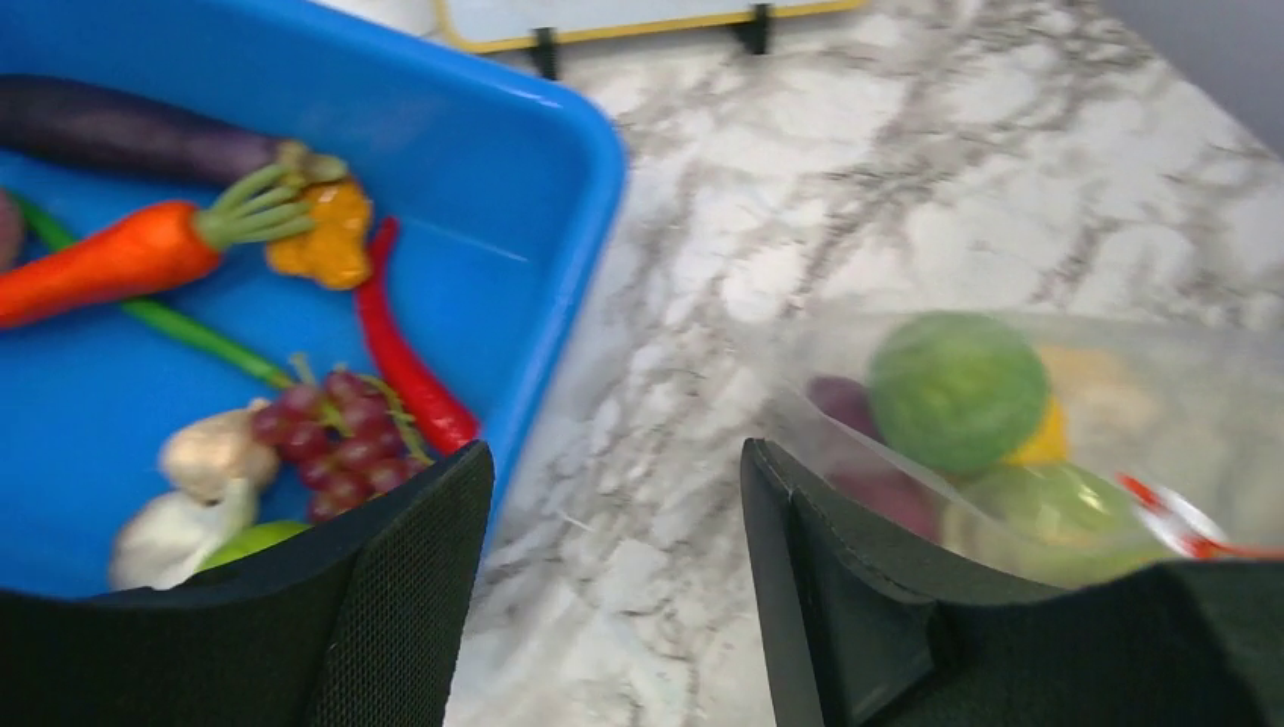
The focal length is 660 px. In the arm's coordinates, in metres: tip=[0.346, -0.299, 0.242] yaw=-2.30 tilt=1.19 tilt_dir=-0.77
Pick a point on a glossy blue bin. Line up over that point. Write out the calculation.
Glossy blue bin: pixel (483, 155)
Where the gripper would land: (589, 532)
Gap right in the picture ≈ -0.060 m
Gap up in the picture ≈ 0.180 m
Picture right, in the arm's axes = (cos(yaw), sin(yaw)) = (cos(-2.30), sin(-2.30)) = (-0.666, -0.746)
Picture up, in the arm's axes = (-sin(yaw), cos(yaw)) = (0.746, -0.666)
Move = gap right * picture right + gap up * picture up = -0.060 * (-0.666, -0.746) + 0.180 * (0.746, -0.666) = (0.174, -0.075) m
New position = tip + move = (0.346, -0.299) + (0.174, -0.075) = (0.520, -0.374) m
Distance to move = sqrt(0.174^2 + (-0.075)^2) = 0.189 m
Lined up already (within 0.02 m)? 0.189 >= 0.02, so no
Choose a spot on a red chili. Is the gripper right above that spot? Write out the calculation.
Red chili: pixel (442, 420)
Where the gripper would land: (589, 532)
Gap right in the picture ≈ -0.078 m
Gap up in the picture ≈ 0.054 m
Picture right, in the arm's axes = (cos(yaw), sin(yaw)) = (cos(-2.30), sin(-2.30)) = (-0.666, -0.746)
Picture up, in the arm's axes = (-sin(yaw), cos(yaw)) = (0.746, -0.666)
Move = gap right * picture right + gap up * picture up = -0.078 * (-0.666, -0.746) + 0.054 * (0.746, -0.666) = (0.092, 0.022) m
New position = tip + move = (0.346, -0.299) + (0.092, 0.022) = (0.438, -0.277) m
Distance to move = sqrt(0.092^2 + 0.022^2) = 0.095 m
Lined up (within 0.02 m)? 0.095 >= 0.02, so no
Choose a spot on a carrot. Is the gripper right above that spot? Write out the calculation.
Carrot: pixel (158, 250)
Where the gripper would land: (589, 532)
Gap right in the picture ≈ -0.221 m
Gap up in the picture ≈ 0.131 m
Picture right, in the arm's axes = (cos(yaw), sin(yaw)) = (cos(-2.30), sin(-2.30)) = (-0.666, -0.746)
Picture up, in the arm's axes = (-sin(yaw), cos(yaw)) = (0.746, -0.666)
Move = gap right * picture right + gap up * picture up = -0.221 * (-0.666, -0.746) + 0.131 * (0.746, -0.666) = (0.245, 0.078) m
New position = tip + move = (0.346, -0.299) + (0.245, 0.078) = (0.591, -0.221) m
Distance to move = sqrt(0.245^2 + 0.078^2) = 0.257 m
Lined up (within 0.02 m)? 0.257 >= 0.02, so no
